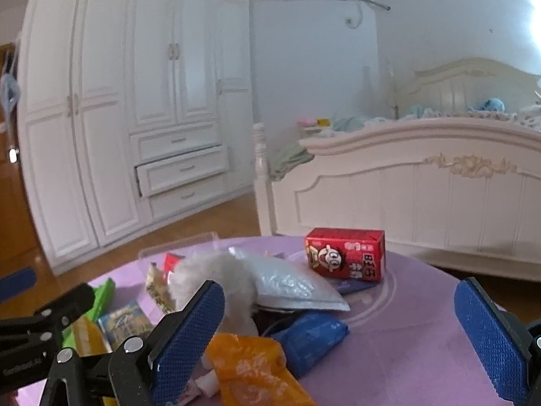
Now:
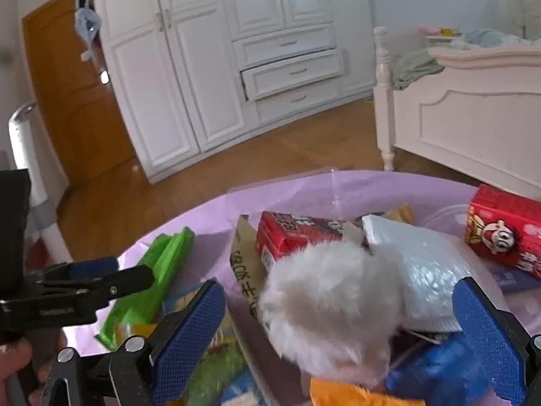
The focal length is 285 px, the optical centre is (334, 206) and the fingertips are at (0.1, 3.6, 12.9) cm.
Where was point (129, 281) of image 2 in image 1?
[79, 306]
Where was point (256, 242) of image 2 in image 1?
[163, 276]
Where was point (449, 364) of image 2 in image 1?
[295, 327]
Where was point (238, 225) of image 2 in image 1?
[150, 269]
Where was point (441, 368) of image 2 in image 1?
[289, 329]
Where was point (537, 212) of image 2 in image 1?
[352, 233]
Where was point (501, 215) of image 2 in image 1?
[326, 241]
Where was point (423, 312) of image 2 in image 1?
[269, 292]
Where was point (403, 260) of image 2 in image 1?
[253, 265]
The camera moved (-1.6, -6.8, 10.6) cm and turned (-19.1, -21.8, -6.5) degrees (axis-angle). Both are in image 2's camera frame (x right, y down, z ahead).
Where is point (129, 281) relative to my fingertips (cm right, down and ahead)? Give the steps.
Same point in image 1: (79, 306)
Lens distortion: too large to triangulate
Estimated depth ≈ 14.8 cm
Right of the camera ≈ -13.6 cm
Down from the camera ≈ 5.0 cm
From the fingertips = (right, down, depth) - fingertips = (-13.6, 5.0, 14.8) - (0.1, 3.6, 12.9) = (-13.7, 1.4, 1.9) cm
Would closing now pinch that exact spot? no
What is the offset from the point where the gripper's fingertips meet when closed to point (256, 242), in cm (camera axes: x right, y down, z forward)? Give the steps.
Same point in image 1: (163, 276)
Lens distortion: too large to triangulate
Estimated depth ≈ 20.6 cm
Right of the camera ≈ -5.9 cm
Down from the camera ≈ 2.7 cm
From the fingertips = (right, down, depth) - fingertips = (-5.9, 2.7, 20.6) - (0.1, 3.6, 12.9) = (-6.0, -0.9, 7.7) cm
Would closing now pinch that exact spot? no
